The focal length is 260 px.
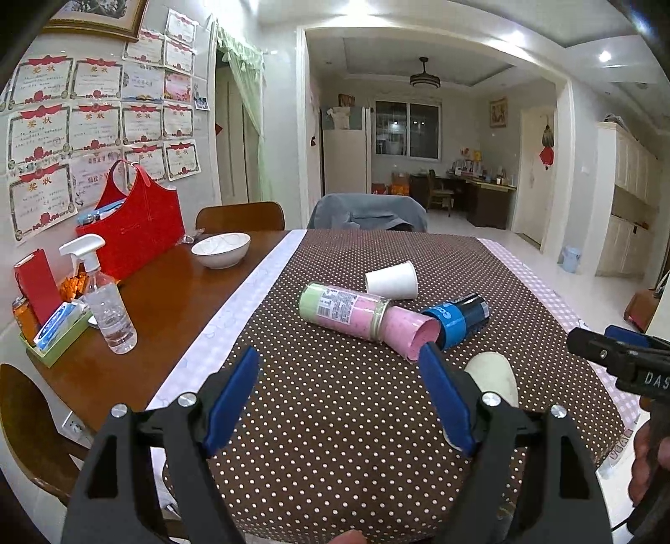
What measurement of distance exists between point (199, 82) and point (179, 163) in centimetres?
54.9

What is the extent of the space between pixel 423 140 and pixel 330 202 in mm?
4378

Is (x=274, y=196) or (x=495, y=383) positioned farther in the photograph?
(x=274, y=196)

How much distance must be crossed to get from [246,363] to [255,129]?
2.351 metres

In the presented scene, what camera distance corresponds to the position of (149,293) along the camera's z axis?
51.2cm

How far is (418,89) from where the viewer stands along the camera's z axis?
12.457 ft

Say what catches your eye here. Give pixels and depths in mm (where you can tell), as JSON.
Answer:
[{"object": "cup", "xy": [392, 281], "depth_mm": 441}, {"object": "white bowl", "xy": [221, 249]}]

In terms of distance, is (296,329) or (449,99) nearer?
(296,329)

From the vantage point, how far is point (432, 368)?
96 mm

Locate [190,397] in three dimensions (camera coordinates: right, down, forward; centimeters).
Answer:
(-4.8, 3.8, 6.8)

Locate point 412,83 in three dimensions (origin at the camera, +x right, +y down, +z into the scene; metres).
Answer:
(1.108, -2.887, 2.837)

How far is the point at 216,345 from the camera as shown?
366 mm

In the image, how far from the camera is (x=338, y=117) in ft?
10.713

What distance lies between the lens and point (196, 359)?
33.2cm

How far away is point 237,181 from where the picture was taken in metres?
2.181

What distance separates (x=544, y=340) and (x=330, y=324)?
379mm

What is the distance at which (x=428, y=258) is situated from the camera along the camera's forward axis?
652 mm

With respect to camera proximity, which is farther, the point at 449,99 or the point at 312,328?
the point at 449,99
